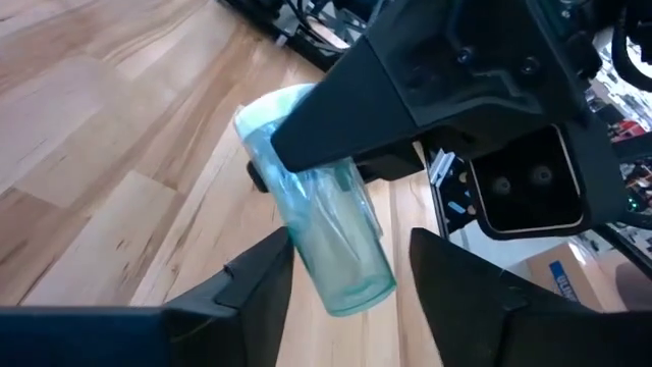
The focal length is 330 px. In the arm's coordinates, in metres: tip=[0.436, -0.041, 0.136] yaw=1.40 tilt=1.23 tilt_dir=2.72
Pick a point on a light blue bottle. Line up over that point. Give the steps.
Light blue bottle: at (320, 194)
Spot straight below the gripper: (200, 366)
Gap right in the image ≈ -0.019 m, after correcting for the viewing angle (in raw pixels, the point is right of the landing spot)
Gap up in the image ≈ 0.009 m
Image right, in the arm's axes = (cos(yaw), sin(yaw)) = (cos(1.40), sin(1.40)) = (0.170, 0.985)
Image up, in the arm's axes = (-sin(yaw), cos(yaw)) = (-0.985, 0.170)
Move = gap right × image right + gap up × image up = -0.019 × (0.170, 0.985) + 0.009 × (-0.985, 0.170) = (-0.012, -0.017) m
New position = tip + move = (0.436, -0.041) + (-0.012, -0.017) = (0.424, -0.058) m
Length of the move = √((-0.012)² + (-0.017)²) = 0.021 m
Lined up to begin with (within 0.02 m)? 0.021 ≥ 0.02, so no
